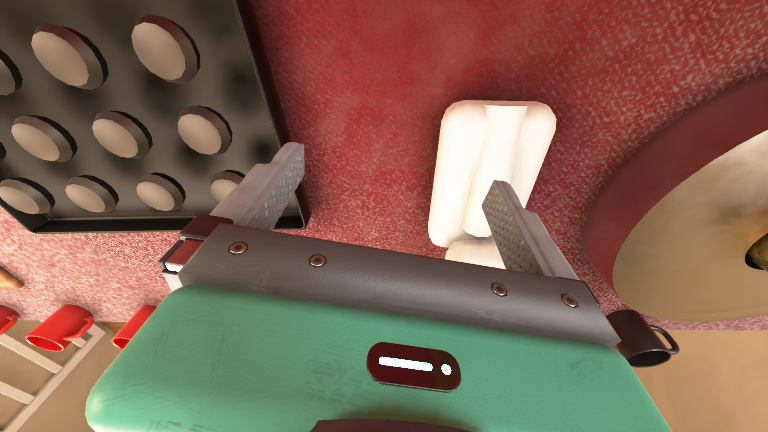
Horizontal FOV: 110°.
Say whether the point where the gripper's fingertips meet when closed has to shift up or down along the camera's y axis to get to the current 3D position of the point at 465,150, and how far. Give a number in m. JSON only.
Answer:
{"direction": "up", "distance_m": 0.053}

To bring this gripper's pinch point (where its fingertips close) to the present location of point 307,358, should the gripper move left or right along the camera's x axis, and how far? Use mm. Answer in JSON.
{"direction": "left", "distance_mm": 23}

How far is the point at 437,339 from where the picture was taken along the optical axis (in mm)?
60

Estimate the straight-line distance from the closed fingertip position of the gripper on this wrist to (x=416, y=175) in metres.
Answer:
0.25

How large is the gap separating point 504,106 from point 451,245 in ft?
0.63

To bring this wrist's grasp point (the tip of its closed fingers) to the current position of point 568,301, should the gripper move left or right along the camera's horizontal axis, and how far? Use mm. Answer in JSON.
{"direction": "right", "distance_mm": 43}

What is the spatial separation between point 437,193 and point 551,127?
0.488 feet

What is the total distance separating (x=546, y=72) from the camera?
1.043 ft

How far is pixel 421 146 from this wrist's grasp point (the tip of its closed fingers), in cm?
23.5

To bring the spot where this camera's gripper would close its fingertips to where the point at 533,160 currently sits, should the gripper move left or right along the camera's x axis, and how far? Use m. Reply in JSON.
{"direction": "right", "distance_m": 0.169}

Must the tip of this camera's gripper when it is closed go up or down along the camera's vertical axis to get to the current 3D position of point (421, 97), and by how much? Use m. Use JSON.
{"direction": "up", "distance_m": 0.125}

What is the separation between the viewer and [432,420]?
48 millimetres

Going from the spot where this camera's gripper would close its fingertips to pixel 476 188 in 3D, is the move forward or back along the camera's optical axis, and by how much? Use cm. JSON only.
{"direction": "forward", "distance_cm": 17.2}

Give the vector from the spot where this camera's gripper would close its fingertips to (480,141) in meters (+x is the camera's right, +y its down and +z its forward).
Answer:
(0.102, -0.062, 0.148)

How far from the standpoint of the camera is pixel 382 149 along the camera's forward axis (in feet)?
1.27

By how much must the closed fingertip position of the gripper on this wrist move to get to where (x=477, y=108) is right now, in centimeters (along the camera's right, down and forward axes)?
(9.6, -9.6, 14.0)

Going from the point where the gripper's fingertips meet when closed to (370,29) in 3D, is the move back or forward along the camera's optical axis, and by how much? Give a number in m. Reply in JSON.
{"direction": "forward", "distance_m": 0.139}

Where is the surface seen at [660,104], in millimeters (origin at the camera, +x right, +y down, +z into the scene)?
(337, -136, 332)

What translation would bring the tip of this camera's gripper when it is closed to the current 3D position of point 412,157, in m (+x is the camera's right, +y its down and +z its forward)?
(0.033, -0.061, 0.230)

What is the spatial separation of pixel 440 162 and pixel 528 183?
0.11 m
